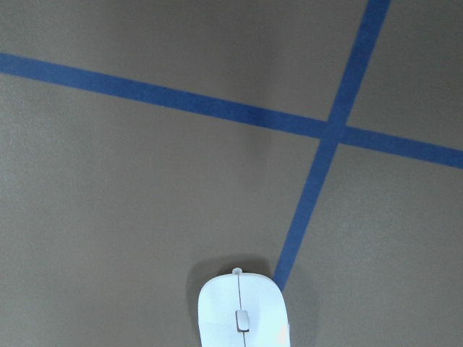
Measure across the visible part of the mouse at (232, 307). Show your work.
True size ≈ 5.4 cm
Edge pixels: (197, 307), (285, 307)
Size in the image = 285 - 197 = 88 px
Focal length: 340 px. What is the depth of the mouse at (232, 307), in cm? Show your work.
Distance from the camera = focal length * true size / size in the image = 340 * 5.4 / 88 = 20.9 cm
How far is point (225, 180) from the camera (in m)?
0.190
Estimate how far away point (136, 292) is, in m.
0.226
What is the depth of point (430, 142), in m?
0.179
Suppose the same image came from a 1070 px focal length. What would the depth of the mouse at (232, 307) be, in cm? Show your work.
Distance from the camera = focal length * true size / size in the image = 1070 * 5.4 / 88 = 65.7 cm
